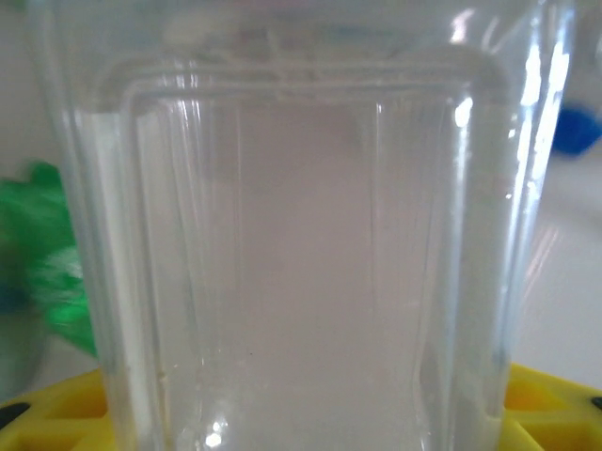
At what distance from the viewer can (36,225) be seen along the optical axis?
0.23 metres

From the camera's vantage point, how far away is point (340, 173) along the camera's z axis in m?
0.26

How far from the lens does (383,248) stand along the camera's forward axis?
0.817 ft

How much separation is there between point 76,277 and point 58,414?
0.597 feet

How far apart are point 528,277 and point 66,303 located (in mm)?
291

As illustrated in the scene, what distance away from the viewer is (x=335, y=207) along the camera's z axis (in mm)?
256

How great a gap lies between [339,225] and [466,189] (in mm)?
88

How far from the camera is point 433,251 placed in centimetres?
24.5

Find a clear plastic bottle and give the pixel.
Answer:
(301, 234)

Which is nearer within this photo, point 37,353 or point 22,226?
point 22,226

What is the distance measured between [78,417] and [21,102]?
0.33 m

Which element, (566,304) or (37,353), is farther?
(37,353)

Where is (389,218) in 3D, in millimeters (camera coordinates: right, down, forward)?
(60, -4, 250)

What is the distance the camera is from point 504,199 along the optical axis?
246 millimetres

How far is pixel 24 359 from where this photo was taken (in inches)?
10.20

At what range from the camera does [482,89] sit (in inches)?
9.64

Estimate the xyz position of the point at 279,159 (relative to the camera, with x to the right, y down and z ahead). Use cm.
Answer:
(-1.5, -4.7, 26.2)

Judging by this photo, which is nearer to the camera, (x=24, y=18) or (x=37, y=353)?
(x=37, y=353)
